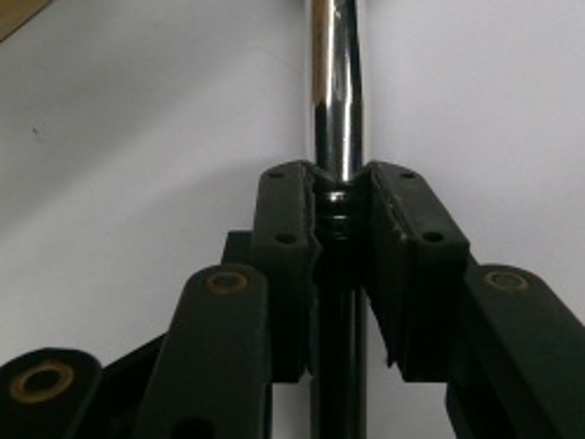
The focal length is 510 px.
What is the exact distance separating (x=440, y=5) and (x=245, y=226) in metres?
0.059

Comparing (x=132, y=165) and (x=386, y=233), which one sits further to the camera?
(x=132, y=165)

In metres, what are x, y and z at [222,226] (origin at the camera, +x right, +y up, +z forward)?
(-0.014, -0.001, 0.104)

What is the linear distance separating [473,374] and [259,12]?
0.075m

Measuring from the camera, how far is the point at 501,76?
0.334 feet

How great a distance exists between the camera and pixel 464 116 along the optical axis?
0.103 m

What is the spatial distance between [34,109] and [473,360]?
0.302 ft

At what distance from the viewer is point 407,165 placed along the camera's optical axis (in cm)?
10.3

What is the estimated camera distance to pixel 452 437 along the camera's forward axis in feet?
0.364

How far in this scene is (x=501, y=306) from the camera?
0.214ft

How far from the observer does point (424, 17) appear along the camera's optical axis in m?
0.100

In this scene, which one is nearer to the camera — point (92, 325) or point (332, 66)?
point (332, 66)

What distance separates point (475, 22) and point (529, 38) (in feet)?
0.038

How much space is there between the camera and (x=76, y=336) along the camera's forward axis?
10.7 cm

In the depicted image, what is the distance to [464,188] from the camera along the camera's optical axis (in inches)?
4.11

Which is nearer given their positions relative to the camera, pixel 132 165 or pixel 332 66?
pixel 332 66

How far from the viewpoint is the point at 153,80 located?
0.331 feet

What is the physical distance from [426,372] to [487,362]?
0.020 metres

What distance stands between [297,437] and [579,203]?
0.076m

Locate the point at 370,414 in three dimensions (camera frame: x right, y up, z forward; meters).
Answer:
(0.017, -0.042, 0.110)

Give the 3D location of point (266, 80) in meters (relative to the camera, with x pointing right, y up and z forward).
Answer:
(-0.005, 0.028, 0.101)
